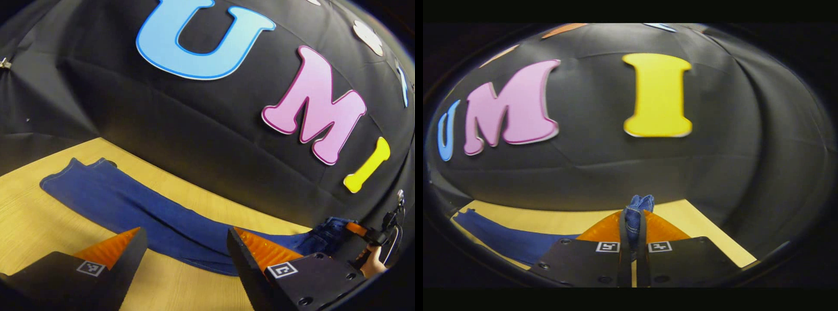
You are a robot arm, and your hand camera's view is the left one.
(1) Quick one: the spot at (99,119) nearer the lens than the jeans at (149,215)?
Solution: No.
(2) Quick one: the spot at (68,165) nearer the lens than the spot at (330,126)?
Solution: Yes.
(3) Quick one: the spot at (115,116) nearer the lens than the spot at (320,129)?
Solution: No.
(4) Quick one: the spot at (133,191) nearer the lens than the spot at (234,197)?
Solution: Yes.
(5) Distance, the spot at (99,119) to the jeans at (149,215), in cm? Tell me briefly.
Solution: My estimate is 41.6cm.
